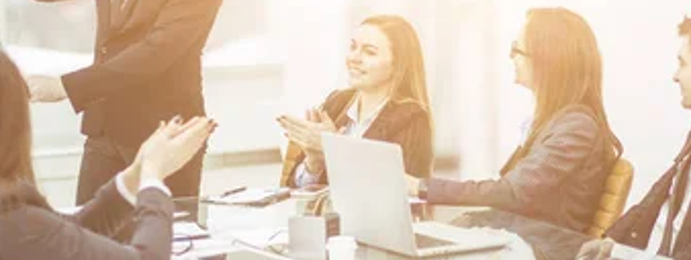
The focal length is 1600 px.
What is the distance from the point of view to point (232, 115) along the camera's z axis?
6540mm

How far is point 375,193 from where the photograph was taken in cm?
369

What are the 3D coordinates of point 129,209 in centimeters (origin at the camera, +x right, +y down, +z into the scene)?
(-44, 16, 328)

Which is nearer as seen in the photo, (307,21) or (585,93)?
(585,93)

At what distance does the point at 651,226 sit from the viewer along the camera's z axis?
3948 mm

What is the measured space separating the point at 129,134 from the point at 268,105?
5.85 feet

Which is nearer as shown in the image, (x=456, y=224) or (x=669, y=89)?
(x=456, y=224)

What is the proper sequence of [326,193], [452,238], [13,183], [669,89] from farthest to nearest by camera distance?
1. [669,89]
2. [326,193]
3. [452,238]
4. [13,183]

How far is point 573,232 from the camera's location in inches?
151

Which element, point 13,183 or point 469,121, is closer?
point 13,183

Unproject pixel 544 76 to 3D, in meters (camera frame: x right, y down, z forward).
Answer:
(0.55, -0.15, 4.36)

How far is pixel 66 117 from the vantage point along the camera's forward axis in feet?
20.6

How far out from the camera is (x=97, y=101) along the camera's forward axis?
487cm

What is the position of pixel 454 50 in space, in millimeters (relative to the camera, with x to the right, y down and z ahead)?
(493, -359, 7185)

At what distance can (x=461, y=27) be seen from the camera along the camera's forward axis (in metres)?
7.17

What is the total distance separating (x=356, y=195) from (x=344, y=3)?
3039 mm

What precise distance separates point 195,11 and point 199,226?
3.21 ft

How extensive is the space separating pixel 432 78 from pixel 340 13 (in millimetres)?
662

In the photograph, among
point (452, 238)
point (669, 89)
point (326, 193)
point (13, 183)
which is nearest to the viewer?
point (13, 183)

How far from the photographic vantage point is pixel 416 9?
7.03 meters

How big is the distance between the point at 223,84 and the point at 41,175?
82cm

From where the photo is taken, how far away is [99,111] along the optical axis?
4867mm

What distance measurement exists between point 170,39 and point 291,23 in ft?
5.89
